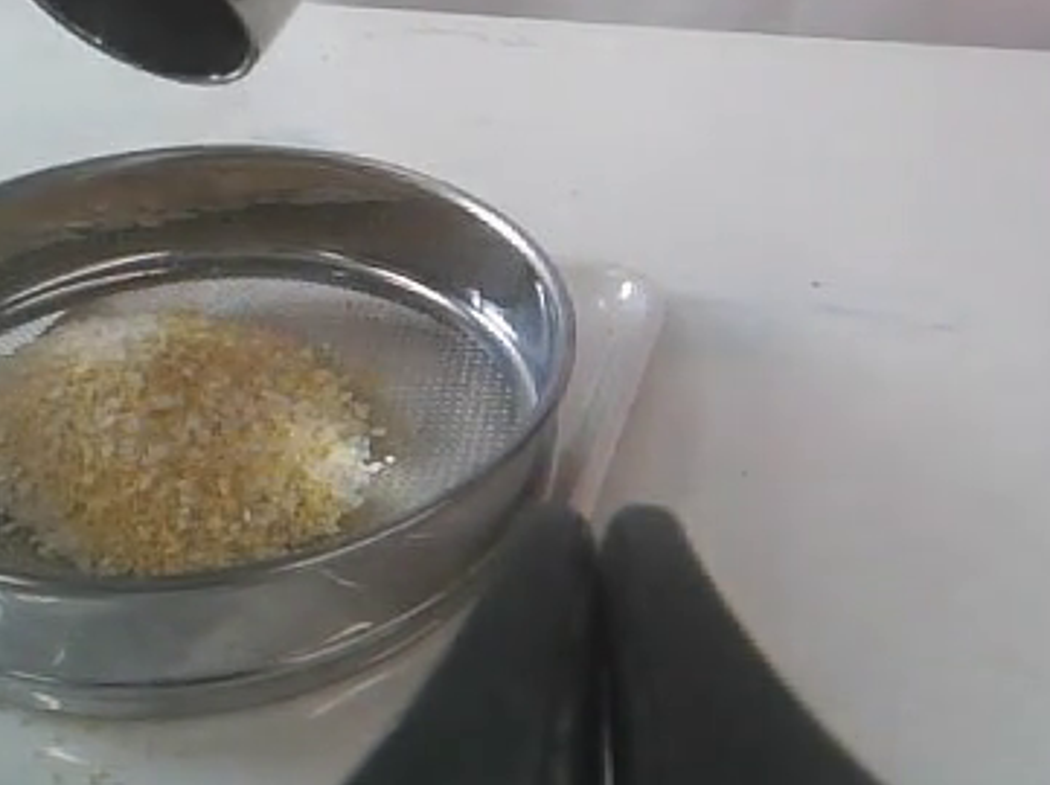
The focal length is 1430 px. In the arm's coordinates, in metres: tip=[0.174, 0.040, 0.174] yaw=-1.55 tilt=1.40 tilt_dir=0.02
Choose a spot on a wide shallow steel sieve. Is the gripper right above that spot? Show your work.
Wide shallow steel sieve: pixel (423, 295)
Going straight down, the gripper lands: below the picture
Offset right in the picture ≈ -0.046 m
Offset up in the picture ≈ 0.304 m
Picture right, in the arm's axes = (cos(yaw), sin(yaw)) = (cos(-1.55), sin(-1.55)) = (0.021, -1.000)
Picture up, in the arm's axes = (-sin(yaw), cos(yaw)) = (1.000, 0.021)
Move = offset right × picture right + offset up × picture up = -0.046 × (0.021, -1.000) + 0.304 × (1.000, 0.021) = (0.303, 0.052) m
New position = tip + move = (0.174, 0.040) + (0.303, 0.052) = (0.477, 0.092) m
Distance to move = √(0.303² + 0.052²) = 0.307 m
Lined up (within 0.02 m)? 0.307 ≥ 0.02, so no
